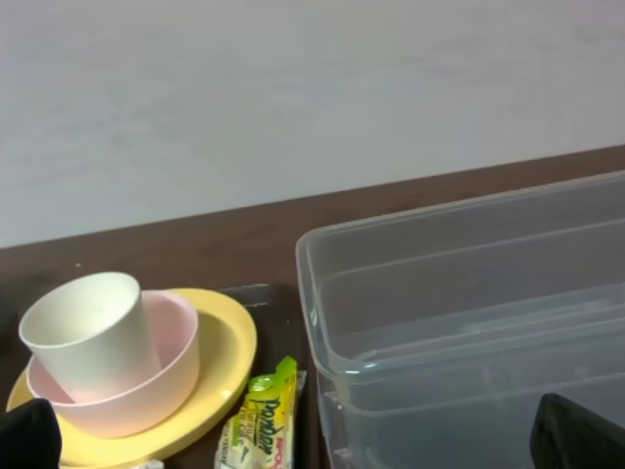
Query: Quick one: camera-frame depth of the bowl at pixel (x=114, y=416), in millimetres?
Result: 294 mm
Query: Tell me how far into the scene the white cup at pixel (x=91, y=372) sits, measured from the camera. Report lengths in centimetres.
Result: 28.2 cm
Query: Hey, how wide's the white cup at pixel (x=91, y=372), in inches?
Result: 2.5 in
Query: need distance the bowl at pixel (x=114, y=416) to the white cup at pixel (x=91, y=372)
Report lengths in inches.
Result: 1.3 in
